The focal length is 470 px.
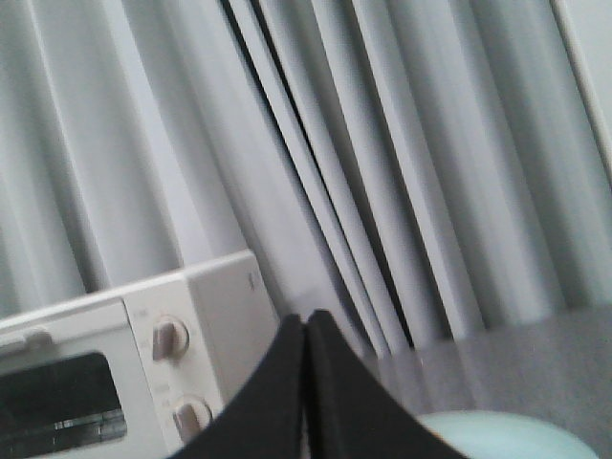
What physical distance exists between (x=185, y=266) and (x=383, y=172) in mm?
322

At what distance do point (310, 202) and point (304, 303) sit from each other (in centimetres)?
15.3

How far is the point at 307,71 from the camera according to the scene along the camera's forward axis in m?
0.69

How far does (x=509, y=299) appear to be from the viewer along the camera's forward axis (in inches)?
26.20

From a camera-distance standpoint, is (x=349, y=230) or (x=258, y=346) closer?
(x=258, y=346)

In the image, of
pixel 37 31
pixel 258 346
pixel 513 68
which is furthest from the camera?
pixel 37 31

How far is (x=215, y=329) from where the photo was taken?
0.43m

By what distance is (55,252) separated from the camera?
2.478 ft

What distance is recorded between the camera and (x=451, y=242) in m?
0.67

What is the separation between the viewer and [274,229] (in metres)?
0.70

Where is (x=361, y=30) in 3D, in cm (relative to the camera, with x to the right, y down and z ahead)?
(8.1, -26.1, 65.7)

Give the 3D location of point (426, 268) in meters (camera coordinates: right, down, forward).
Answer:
(0.178, 0.072, 0.684)

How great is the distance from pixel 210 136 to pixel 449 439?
52.9 centimetres

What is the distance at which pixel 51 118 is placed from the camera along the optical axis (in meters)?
0.77

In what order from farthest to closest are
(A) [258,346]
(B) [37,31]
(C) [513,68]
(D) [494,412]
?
1. (B) [37,31]
2. (C) [513,68]
3. (A) [258,346]
4. (D) [494,412]

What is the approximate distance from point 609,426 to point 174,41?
71.7 cm

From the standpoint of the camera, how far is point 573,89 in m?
0.65

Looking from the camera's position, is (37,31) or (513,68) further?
(37,31)

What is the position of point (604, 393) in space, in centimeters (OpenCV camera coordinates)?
(27.4, 15.9, 43.1)

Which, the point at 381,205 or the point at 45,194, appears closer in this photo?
the point at 381,205

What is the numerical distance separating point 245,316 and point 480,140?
406 mm

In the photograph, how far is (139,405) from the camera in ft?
1.32

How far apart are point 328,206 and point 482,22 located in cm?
34.0
